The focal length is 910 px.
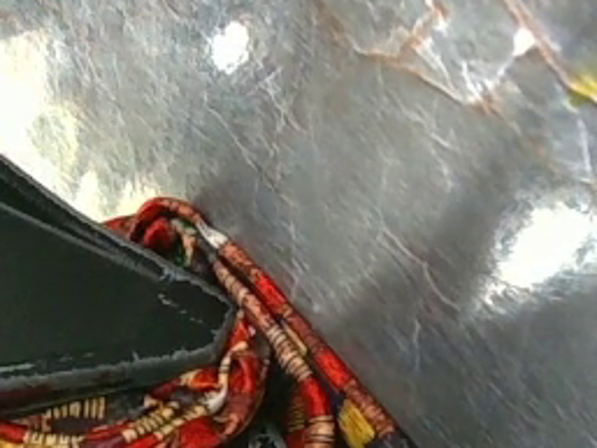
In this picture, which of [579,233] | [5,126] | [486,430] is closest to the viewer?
[579,233]

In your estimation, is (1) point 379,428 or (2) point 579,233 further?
(1) point 379,428

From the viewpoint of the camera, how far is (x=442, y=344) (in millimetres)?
102

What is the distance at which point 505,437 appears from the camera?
98 millimetres

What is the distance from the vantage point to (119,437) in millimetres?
120

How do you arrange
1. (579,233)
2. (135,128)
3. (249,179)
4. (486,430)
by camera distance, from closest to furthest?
1. (579,233)
2. (486,430)
3. (249,179)
4. (135,128)

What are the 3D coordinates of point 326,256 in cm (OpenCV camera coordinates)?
(0.3, 0.4, 11.6)

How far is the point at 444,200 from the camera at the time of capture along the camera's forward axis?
0.093 meters

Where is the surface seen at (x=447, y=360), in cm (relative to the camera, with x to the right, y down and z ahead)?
(1.7, 1.6, 10.3)

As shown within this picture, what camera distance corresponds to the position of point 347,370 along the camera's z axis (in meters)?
0.122

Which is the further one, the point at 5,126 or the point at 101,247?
the point at 5,126

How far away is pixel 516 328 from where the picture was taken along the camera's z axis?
91mm

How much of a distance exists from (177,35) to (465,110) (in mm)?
55

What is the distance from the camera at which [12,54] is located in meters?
0.193

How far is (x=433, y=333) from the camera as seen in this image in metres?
0.103

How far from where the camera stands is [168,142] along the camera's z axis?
0.143 metres

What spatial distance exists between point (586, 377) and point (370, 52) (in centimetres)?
3.8

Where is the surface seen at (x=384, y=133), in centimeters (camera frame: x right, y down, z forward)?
(0.9, -0.9, 9.7)

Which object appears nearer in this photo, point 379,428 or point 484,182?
point 484,182

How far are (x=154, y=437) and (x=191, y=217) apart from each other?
3.7 cm

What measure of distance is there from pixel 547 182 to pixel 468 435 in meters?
0.037

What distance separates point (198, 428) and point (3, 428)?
27 mm

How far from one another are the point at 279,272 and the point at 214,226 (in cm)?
1.7
